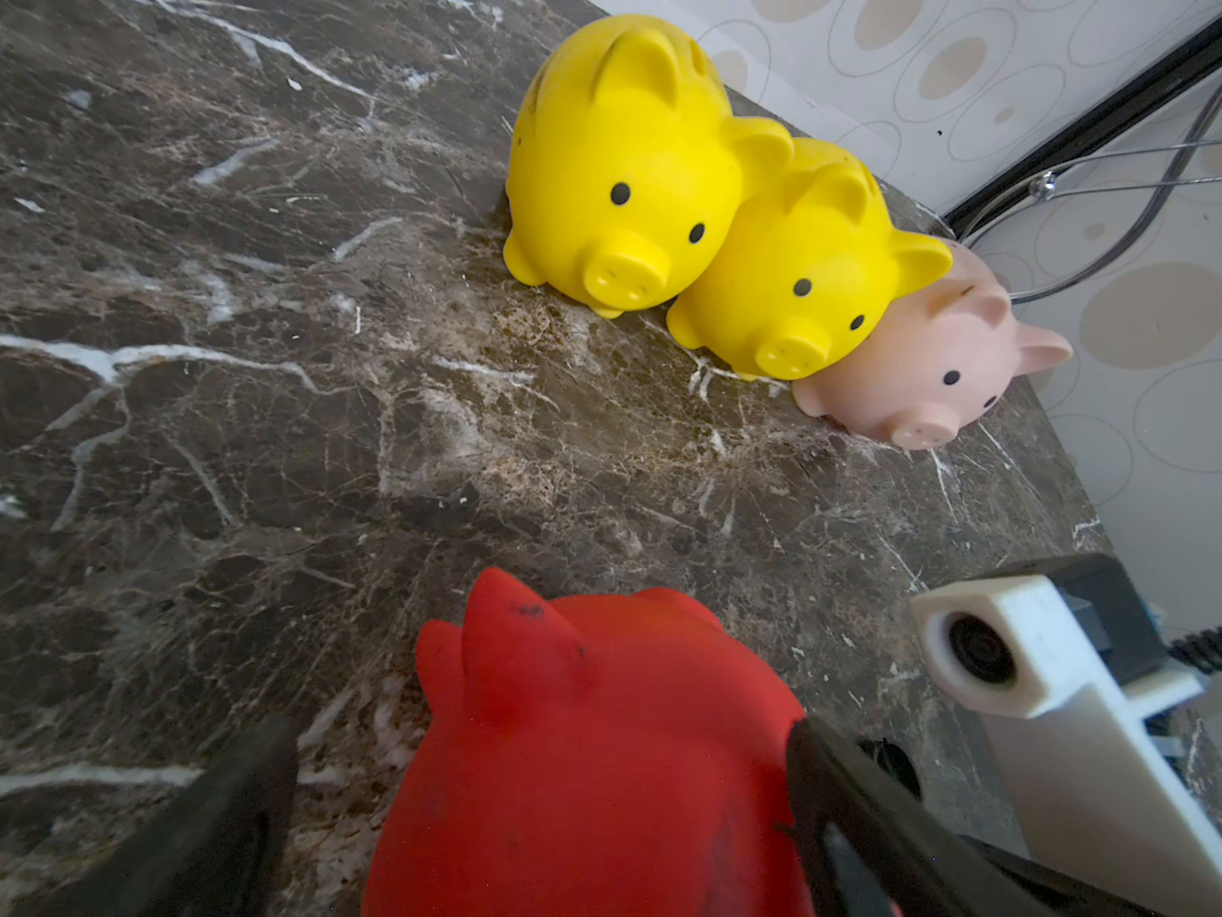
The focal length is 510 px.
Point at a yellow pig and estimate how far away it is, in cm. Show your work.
Location: (637, 163)
Edge pixels: (525, 95), (717, 249)
Size in the image = sqrt((717 - 525)^2 + (249 - 95)^2) = 246 px
True size: about 10.0 cm
Depth = focal length * true size / size in the image = 510 * 10.0 / 246 = 20.7 cm
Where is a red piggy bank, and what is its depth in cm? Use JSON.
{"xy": [657, 842], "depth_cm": 8.3}
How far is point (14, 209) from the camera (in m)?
0.164
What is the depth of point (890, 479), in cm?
35.4
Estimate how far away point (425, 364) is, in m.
0.214
